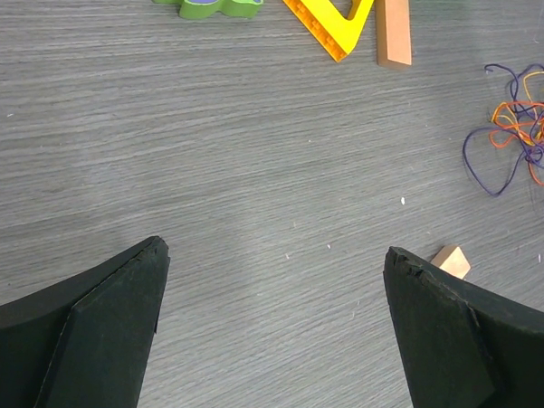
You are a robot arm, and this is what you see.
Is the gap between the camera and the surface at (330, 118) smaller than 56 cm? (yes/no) Yes.
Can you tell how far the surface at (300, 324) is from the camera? 27.2 cm.
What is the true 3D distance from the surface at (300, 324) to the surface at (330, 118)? 15.4 cm.
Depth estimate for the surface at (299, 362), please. 26.9 cm.
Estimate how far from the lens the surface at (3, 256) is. 20.6 cm.
